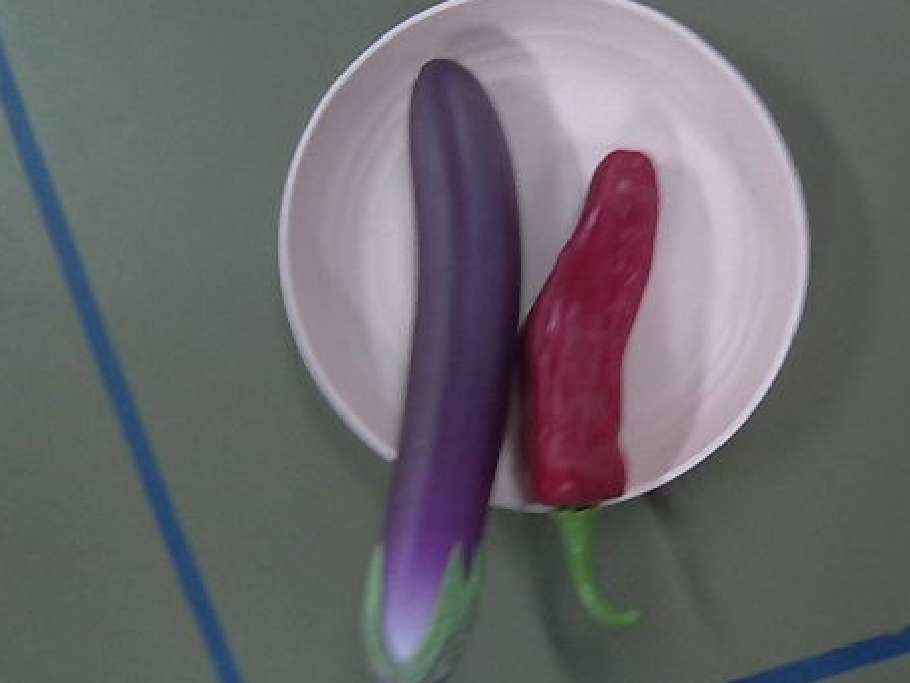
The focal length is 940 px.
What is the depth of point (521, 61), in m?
0.37
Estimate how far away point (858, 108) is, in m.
0.37
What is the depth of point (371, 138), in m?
0.38
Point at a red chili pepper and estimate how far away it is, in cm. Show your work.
Position in the image: (584, 309)
Edges: (577, 588), (596, 169)
Size in the image = √((596 − 577)² + (588 − 169)²) = 419 px
Real size ≈ 15.6 cm
Distance from the camera = focal length × real size ÷ size in the image = 940 × 15.6 ÷ 419 = 35.0 cm
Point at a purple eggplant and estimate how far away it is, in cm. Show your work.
Position in the image: (426, 566)
Edges: (405, 407), (505, 417)
Size in the image = √((505 − 405)² + (417 − 407)²) = 100 px
Real size ≈ 3.6 cm
Distance from the camera = focal length × real size ÷ size in the image = 940 × 3.6 ÷ 100 = 33.8 cm
